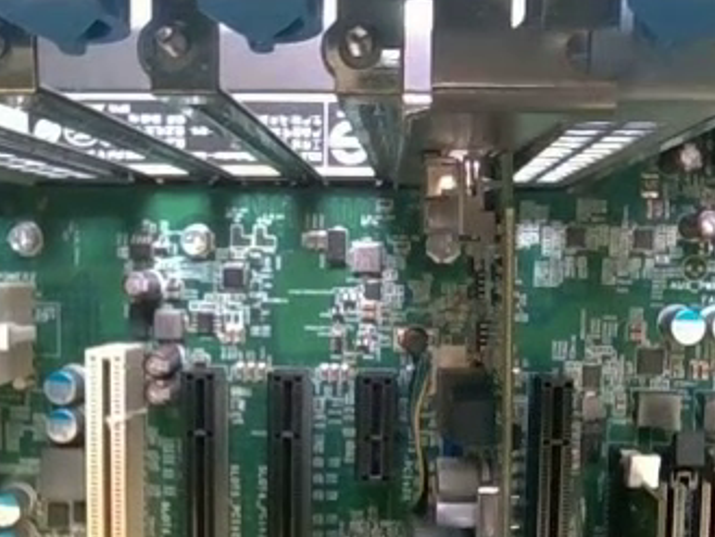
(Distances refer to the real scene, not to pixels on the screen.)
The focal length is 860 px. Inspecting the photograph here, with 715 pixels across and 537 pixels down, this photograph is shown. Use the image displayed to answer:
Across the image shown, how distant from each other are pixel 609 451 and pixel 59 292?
0.138 m

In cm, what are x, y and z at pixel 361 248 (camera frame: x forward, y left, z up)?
(20.3, -0.1, 0.4)

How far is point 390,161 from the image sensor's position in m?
0.158

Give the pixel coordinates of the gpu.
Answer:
[446,494]

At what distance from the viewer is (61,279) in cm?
20.9

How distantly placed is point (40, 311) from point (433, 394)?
9.7 cm

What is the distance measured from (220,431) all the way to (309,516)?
0.097 feet

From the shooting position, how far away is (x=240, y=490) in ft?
0.676

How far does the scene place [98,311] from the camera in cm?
20.8

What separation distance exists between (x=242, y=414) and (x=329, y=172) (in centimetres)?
6.2

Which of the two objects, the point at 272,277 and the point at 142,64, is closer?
the point at 142,64

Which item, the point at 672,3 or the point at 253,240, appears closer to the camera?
the point at 672,3

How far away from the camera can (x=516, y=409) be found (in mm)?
199

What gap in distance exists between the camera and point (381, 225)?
0.204m

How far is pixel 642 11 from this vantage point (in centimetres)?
8.3

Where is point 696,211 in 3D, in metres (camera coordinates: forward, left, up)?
(0.193, -0.077, 0.013)

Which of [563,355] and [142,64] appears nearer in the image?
[142,64]

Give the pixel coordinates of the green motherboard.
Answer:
(318, 270)

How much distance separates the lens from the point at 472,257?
201mm
